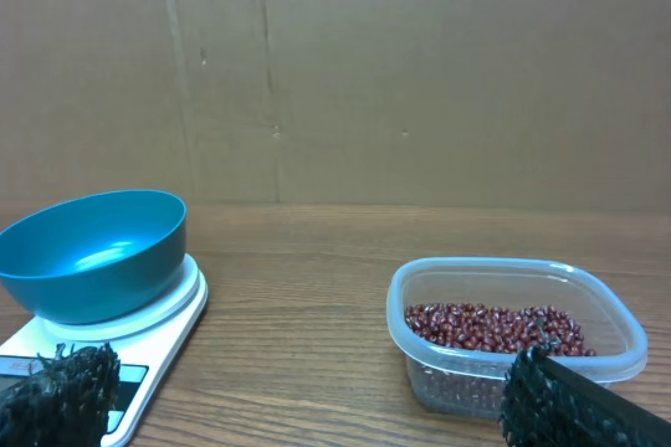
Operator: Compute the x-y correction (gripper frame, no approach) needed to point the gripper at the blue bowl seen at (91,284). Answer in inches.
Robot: 6.8 inches left, 3.9 inches down.
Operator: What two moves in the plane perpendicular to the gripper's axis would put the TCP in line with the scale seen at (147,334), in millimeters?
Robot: 147 millimeters left, 160 millimeters down.
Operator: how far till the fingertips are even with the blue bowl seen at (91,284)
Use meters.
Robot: 0.185 meters.
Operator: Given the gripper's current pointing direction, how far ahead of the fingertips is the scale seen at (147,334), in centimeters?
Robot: 20.1 centimeters.
